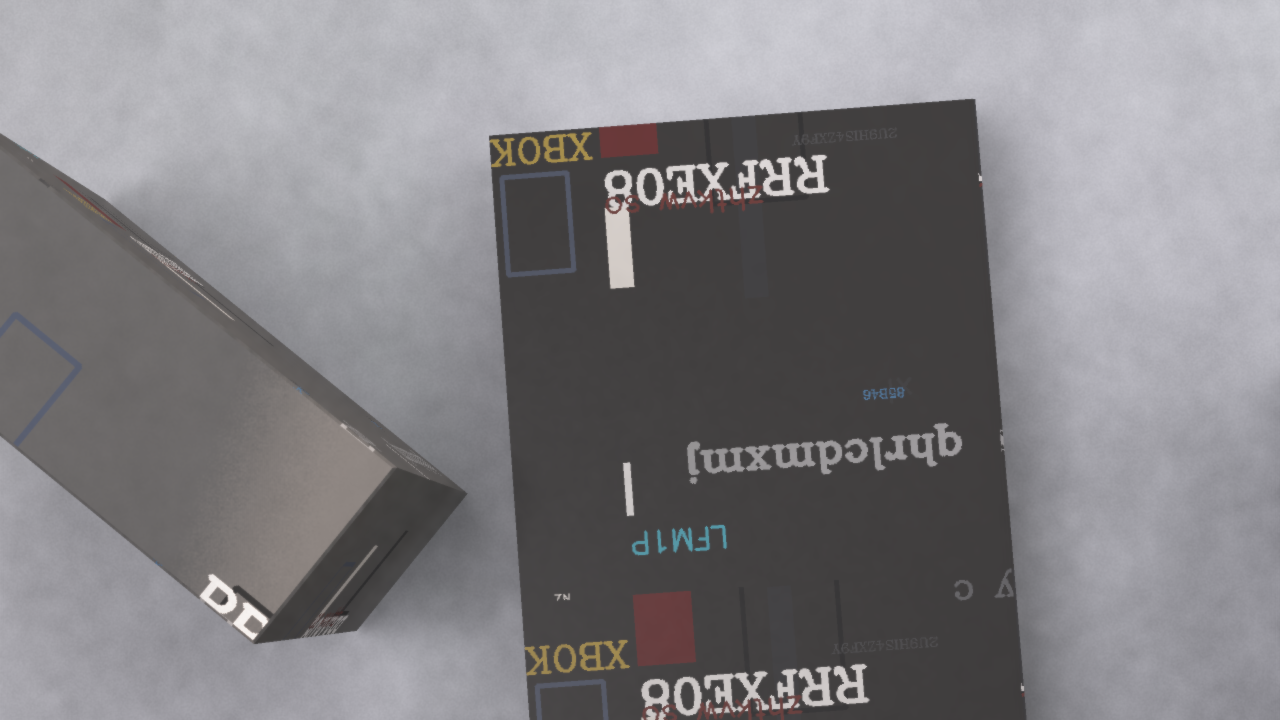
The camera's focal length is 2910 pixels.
> Find the distance between the spot at (x=635, y=210) and the camera. In inches, please.
36.7
> Find the distance between the spot at (x=594, y=610) and the camera. In inches, please.
36.3
> Find the distance between the spot at (x=323, y=628) and the camera. In inches, please.
33.9
